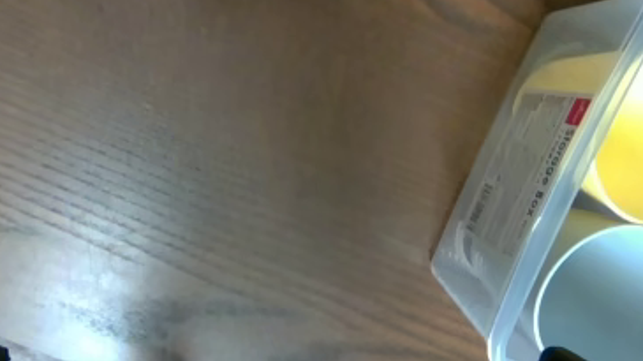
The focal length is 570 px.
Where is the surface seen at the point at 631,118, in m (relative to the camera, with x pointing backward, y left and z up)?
(-0.280, -0.143, 0.029)

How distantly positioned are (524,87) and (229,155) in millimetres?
157

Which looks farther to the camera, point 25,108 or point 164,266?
point 164,266

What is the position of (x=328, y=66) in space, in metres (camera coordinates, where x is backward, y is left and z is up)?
(-0.303, -0.003, 0.060)

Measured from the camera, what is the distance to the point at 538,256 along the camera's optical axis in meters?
0.241

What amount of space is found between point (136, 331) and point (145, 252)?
1.88 inches

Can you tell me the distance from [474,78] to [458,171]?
0.172 ft

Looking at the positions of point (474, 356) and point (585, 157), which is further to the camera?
point (474, 356)

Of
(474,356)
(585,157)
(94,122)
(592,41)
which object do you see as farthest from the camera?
(474,356)

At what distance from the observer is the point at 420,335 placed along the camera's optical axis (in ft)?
1.157

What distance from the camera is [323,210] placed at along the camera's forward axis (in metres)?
0.321

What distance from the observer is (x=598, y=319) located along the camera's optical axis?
299mm

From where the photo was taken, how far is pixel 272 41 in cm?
29.4

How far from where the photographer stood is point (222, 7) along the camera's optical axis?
285 mm

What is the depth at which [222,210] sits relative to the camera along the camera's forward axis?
0.308 m

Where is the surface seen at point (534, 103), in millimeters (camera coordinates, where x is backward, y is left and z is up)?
(-288, -102, 38)

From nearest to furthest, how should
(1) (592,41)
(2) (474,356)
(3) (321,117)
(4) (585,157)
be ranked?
(4) (585,157) < (1) (592,41) < (3) (321,117) < (2) (474,356)

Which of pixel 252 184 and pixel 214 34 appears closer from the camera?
pixel 214 34

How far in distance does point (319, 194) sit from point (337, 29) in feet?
0.292

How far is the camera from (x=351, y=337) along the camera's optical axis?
343mm

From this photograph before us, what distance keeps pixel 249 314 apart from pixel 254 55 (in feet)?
0.475

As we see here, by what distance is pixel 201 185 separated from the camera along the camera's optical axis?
0.303m

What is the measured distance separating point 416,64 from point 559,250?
0.119 m
